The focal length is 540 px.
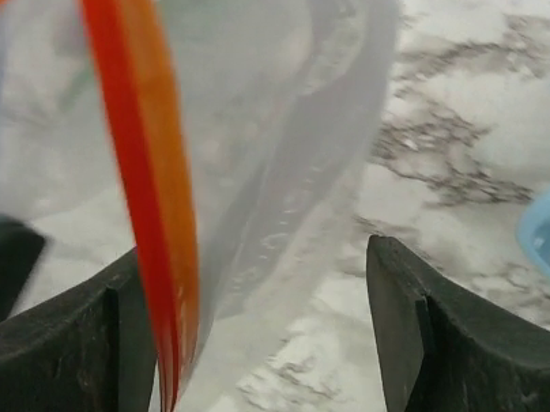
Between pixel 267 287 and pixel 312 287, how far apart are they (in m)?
0.041

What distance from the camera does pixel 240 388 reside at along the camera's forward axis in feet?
1.538

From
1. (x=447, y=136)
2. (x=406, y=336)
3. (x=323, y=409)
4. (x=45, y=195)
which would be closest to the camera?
(x=406, y=336)

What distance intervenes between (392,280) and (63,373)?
6.5 centimetres

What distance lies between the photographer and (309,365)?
1.420ft

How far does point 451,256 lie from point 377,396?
0.123 m

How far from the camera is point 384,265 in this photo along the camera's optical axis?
0.398 ft

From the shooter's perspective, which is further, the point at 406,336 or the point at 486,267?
the point at 486,267

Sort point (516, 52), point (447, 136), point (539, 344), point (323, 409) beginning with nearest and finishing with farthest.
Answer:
point (539, 344) → point (516, 52) → point (447, 136) → point (323, 409)

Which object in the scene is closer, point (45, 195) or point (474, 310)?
point (474, 310)

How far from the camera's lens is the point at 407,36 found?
0.368m

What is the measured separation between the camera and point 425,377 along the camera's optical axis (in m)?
0.092

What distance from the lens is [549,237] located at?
0.294 metres

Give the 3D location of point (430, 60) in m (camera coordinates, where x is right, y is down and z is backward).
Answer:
(0.108, -0.100, -0.362)

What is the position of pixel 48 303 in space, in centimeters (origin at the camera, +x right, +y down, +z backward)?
(-4.1, 1.8, -9.9)

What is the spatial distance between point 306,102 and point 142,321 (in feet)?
1.042

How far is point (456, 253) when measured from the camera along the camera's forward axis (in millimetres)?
367

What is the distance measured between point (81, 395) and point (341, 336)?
34.7 centimetres

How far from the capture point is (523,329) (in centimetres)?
8.2

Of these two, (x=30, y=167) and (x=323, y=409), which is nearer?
(x=323, y=409)

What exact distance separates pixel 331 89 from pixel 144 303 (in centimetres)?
31.0

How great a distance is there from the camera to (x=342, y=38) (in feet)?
1.298

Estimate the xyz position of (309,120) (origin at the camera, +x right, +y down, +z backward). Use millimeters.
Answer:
(27, -67, -416)
